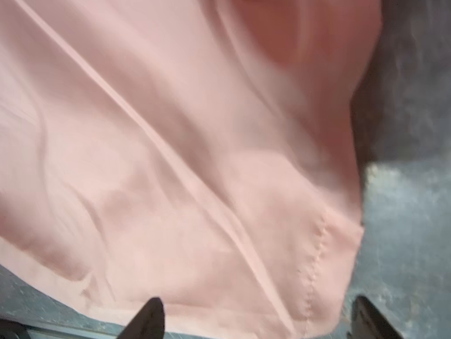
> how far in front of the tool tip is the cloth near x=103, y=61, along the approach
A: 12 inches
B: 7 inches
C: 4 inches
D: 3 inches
D
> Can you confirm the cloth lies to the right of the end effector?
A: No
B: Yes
A
